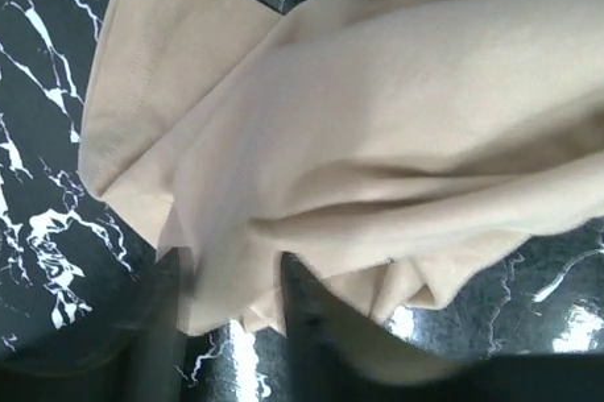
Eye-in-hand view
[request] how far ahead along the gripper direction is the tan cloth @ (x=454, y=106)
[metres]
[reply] 0.029 metres
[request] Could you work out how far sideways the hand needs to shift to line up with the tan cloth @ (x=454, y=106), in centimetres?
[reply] right: 6.2 centimetres
